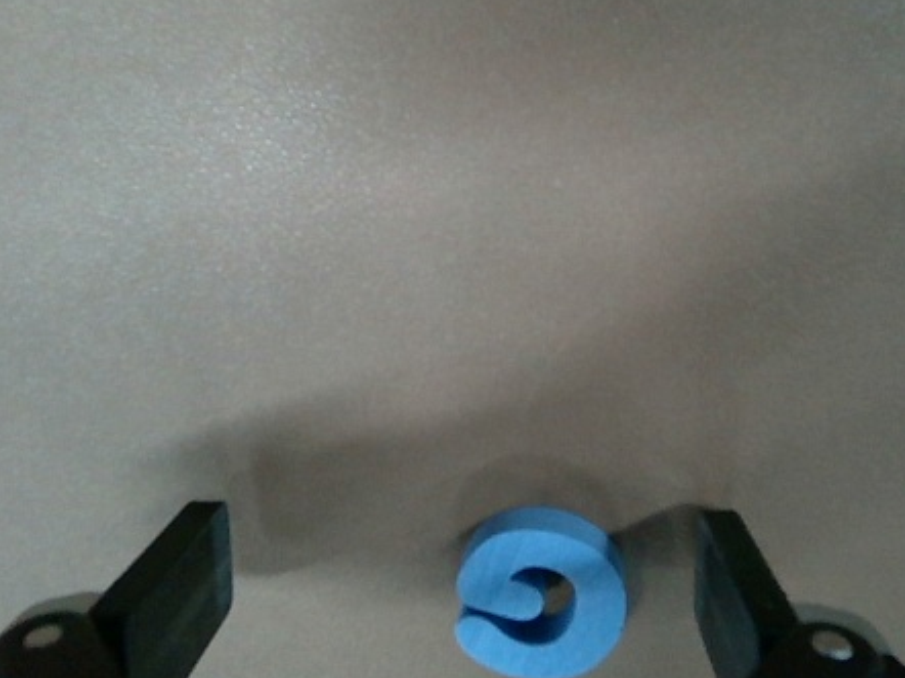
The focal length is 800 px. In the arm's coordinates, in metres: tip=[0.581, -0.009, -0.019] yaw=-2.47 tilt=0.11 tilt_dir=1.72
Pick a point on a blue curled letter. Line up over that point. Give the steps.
Blue curled letter: pixel (529, 545)
Going straight down, the gripper lands at: (464, 546)
Error right in the picture ≈ 0.014 m
Error up in the picture ≈ 0.012 m
Picture right, in the arm's axes = (cos(yaw), sin(yaw)) = (cos(-2.47), sin(-2.47)) = (-0.783, -0.622)
Picture up, in the arm's axes = (-sin(yaw), cos(yaw)) = (0.622, -0.783)
Move = error right * picture right + error up * picture up = 0.014 * (-0.783, -0.622) + 0.012 * (0.622, -0.783) = (-0.003, -0.018) m
New position = tip + move = (0.581, -0.009) + (-0.003, -0.018) = (0.578, -0.027) m
Distance to move = sqrt((-0.003)^2 + (-0.018)^2) = 0.018 m
Lined up before the move (within 0.02 m)? 0.018 < 0.02, so yes
